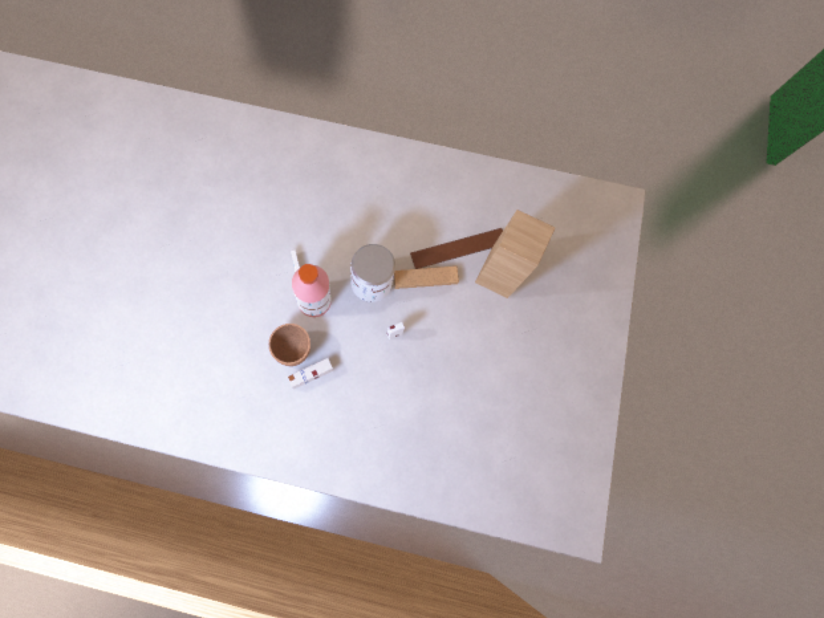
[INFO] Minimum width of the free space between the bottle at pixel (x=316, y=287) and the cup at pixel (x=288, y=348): 0.032 metres
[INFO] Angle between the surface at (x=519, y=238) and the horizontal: 0°
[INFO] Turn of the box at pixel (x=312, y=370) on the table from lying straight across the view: 26°
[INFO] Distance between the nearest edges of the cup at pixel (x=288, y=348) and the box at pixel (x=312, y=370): 0.010 metres
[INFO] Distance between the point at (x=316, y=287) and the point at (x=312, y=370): 0.159 metres
